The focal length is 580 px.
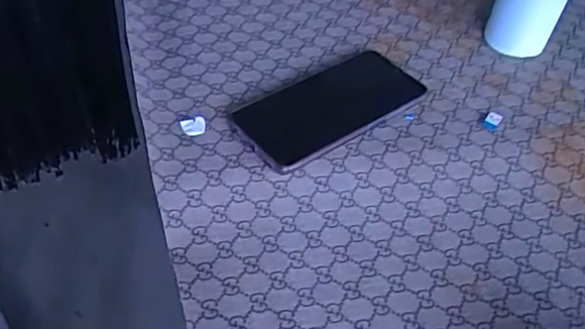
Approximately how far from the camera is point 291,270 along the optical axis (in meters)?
0.381

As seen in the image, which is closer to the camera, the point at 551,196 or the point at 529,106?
the point at 551,196

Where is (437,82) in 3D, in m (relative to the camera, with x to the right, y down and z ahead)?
(0.122, -0.069, 0.490)

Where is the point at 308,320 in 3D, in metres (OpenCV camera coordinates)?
(0.010, 0.098, 0.361)

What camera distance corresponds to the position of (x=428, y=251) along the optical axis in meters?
0.398

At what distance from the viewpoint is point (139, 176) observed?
114.2cm

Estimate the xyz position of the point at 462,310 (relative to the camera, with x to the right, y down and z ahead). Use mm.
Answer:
(110, 94, 373)

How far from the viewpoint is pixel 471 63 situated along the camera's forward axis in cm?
50.9

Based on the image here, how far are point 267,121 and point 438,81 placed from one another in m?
0.156

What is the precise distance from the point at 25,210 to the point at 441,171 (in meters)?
0.905

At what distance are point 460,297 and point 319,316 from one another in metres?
0.095

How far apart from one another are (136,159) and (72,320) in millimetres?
331

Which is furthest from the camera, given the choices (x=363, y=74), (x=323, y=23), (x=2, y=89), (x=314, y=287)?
(x=2, y=89)

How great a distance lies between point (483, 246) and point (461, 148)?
0.081 metres

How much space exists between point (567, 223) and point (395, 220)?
124mm

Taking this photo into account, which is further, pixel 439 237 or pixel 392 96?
pixel 392 96

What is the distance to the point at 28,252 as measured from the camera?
1.088 meters

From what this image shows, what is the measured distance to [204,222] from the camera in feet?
1.294

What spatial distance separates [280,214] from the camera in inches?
15.94

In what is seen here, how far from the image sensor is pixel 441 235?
15.98 inches

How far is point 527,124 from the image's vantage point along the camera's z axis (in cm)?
46.4

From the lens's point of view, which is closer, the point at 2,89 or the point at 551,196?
the point at 551,196

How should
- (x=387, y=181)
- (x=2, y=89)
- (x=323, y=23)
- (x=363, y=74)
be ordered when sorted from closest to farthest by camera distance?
(x=387, y=181), (x=363, y=74), (x=323, y=23), (x=2, y=89)
